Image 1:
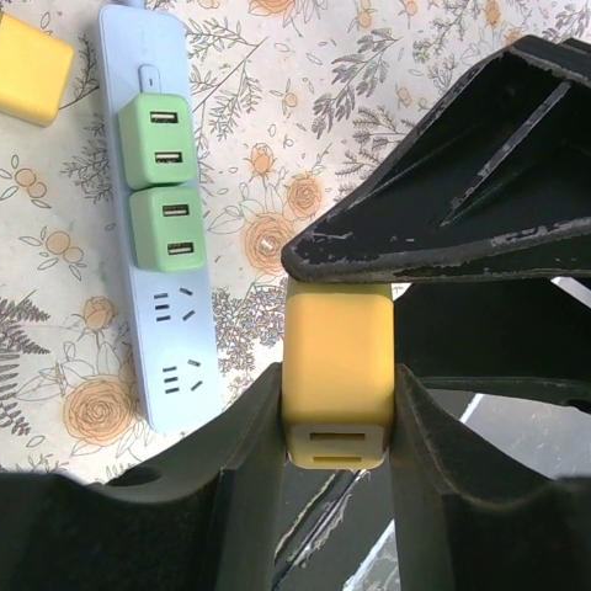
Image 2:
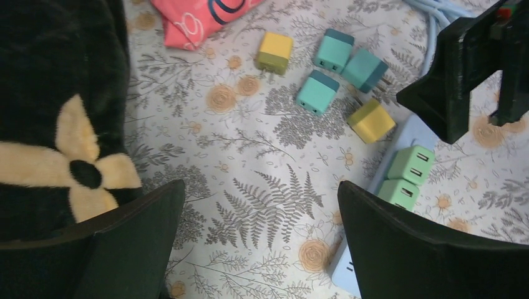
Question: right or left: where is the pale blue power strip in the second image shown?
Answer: right

